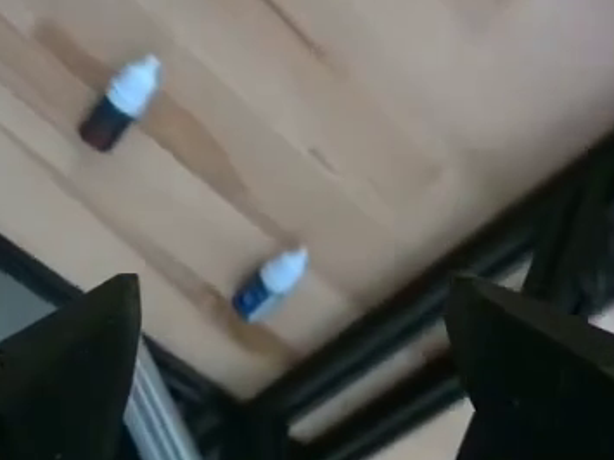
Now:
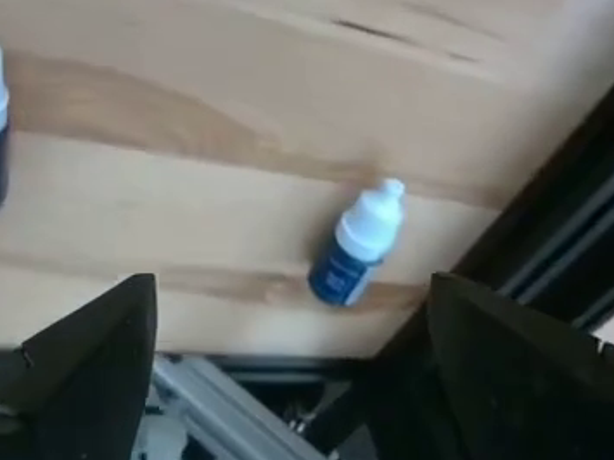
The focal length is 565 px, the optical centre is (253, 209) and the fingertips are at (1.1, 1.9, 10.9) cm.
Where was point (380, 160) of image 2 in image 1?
[303, 236]
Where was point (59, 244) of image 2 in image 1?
[113, 199]
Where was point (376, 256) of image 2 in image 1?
[279, 290]
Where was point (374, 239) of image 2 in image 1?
[280, 279]
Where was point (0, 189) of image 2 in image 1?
[113, 143]
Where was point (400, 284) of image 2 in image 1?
[283, 340]
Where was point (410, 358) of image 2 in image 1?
[269, 405]
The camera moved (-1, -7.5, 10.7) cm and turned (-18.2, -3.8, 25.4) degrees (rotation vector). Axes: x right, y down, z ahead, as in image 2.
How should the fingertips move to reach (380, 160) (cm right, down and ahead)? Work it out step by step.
Match in image 1: (303, 236)
Lens distortion: small
With the camera's turn undone = (303, 236) rotated by (18.2, 3.8, -25.4) degrees = (309, 24)
Parallax in y = 24 − 160 = -136 px
Pixels from centre = 24 − 209 = -185 px
Depth = (focal length × move down − pixels from centre × move ahead) / parallax = (565 × (-7.5) − (-185) × 10.7) / (-136) = (-4237.5 − (-1979.5)) / (-136) = -2258 / (-136) = 16.6 cm
Right of the camera = (x − centre x) × depth / focal length = (380 − 253) × 16.6 / 565 = 3.7 cm
Down from the camera = (y − centre y) × depth / focal length = (160 − 209) × 16.6 / 565 = -1.4 cm
From the fingertips = (right, down, depth) − fingertips = (3.7, -1.4, 16.6) − (1.1, 1.9, 10.9) = (2.6, -3.3, 5.7) cm
Between the fingers? no
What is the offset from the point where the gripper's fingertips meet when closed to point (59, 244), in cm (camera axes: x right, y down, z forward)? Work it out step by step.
Match in image 1: (113, 199)
Lens distortion: small
With the camera's turn undone = (113, 199) rotated by (18.2, 3.8, -25.4) degrees = (116, 76)
Parallax in y = 76 − 244 = -168 px
Pixels from centre = 76 − 209 = -133 px
Depth = (focal length × move down − pixels from centre × move ahead) / parallax = (565 × (-7.5) − (-133) × 10.7) / (-168) = (-4237.5 − (-1423.1)) / (-168) = -2814.4 / (-168) = 16.8 cm
Right of the camera = (x − centre x) × depth / focal length = (59 − 253) × 16.8 / 565 = -5.8 cm
Down from the camera = (y − centre y) × depth / focal length = (244 − 209) × 16.8 / 565 = 1.0 cm
From the fingertips = (right, down, depth) − fingertips = (-5.8, 1.0, 16.8) − (1.1, 1.9, 10.9) = (-6.9, -0.9, 5.9) cm
Between the fingers? no
